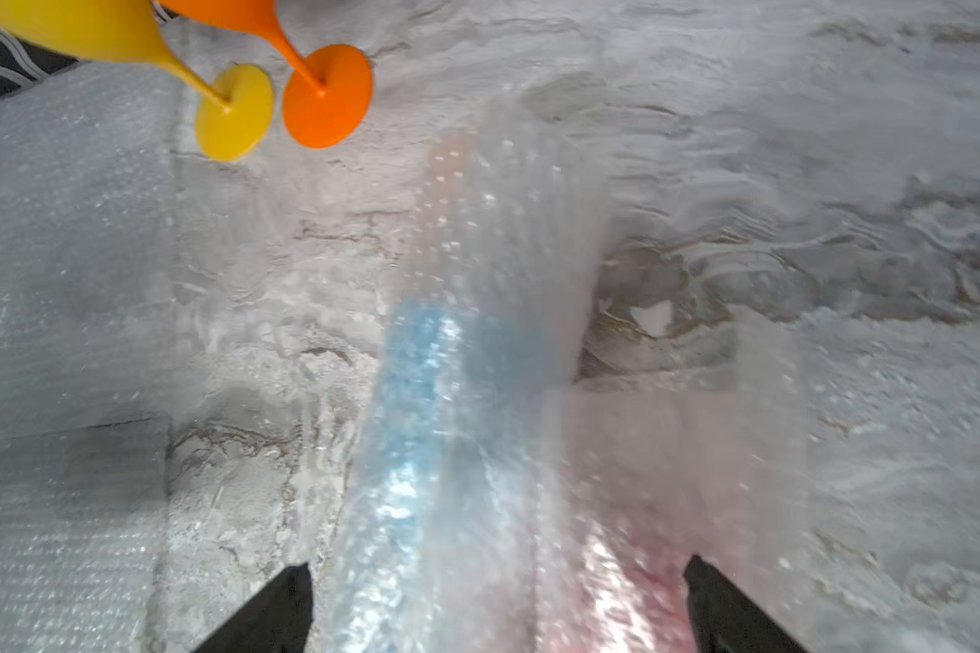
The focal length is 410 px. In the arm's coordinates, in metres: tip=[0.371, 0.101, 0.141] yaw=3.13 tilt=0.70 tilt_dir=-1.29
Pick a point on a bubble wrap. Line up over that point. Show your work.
Bubble wrap: pixel (50, 509)
Spot straight below the gripper: (568, 514)
Gap right in the image ≈ -0.388 m
Gap up in the image ≈ -0.013 m
Image right, in the arm's axes = (cos(yaw), sin(yaw)) = (cos(3.13), sin(3.13)) = (-1.000, 0.012)
Image up, in the arm's axes = (-sin(yaw), cos(yaw)) = (-0.012, -1.000)
Move = gap right × image right + gap up × image up = -0.388 × (-1.000, 0.012) + (-0.013) × (-0.012, -1.000) = (0.388, 0.008) m
Target = tip + move = (0.371, 0.101) + (0.388, 0.008) = (0.759, 0.109) m
Length of the move = √(0.388² + 0.008²) = 0.388 m
Already lined up (within 0.02 m)? 0.388 ≥ 0.02, so no
